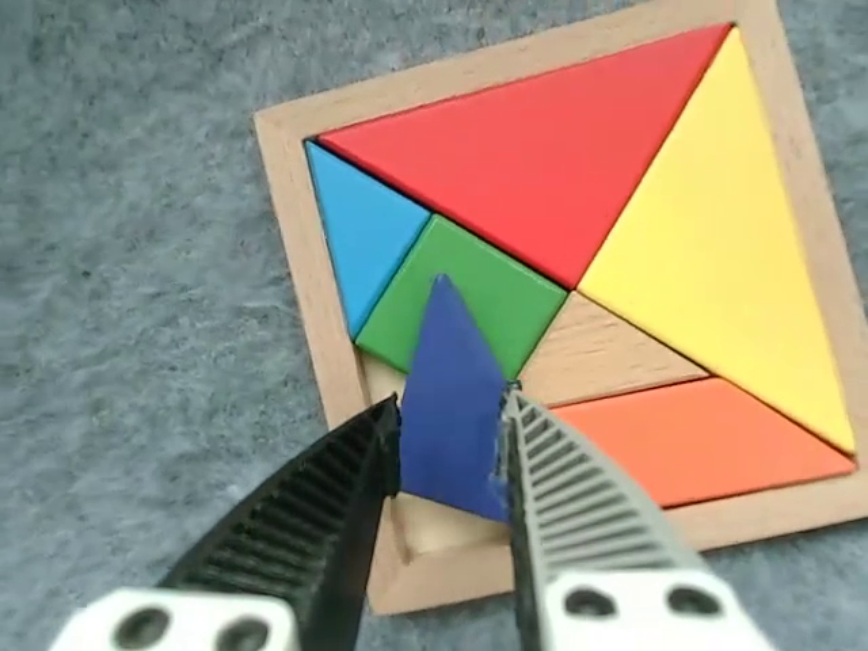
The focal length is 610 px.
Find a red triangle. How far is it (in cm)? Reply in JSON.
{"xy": [543, 151], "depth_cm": 13.7}
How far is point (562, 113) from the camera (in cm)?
13.7
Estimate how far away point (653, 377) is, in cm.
13.4
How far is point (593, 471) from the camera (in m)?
0.099
